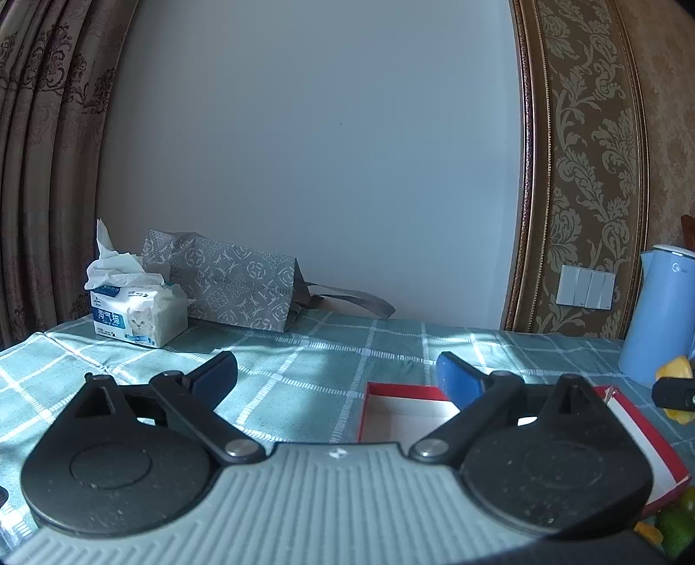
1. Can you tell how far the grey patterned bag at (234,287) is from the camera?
50 cm.
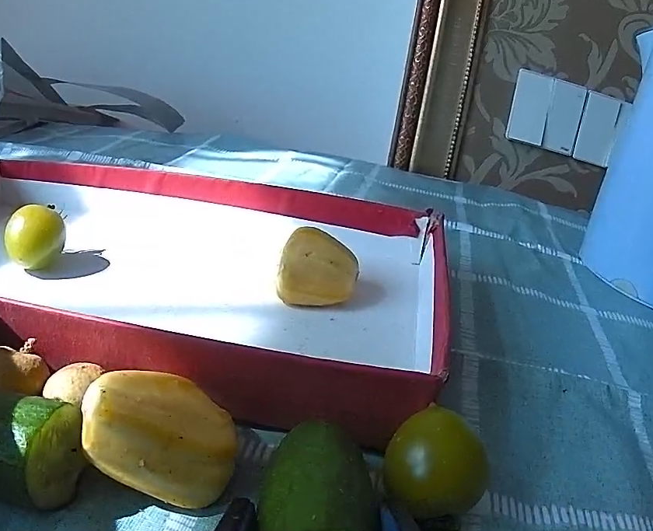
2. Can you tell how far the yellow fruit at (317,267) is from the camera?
29 cm.
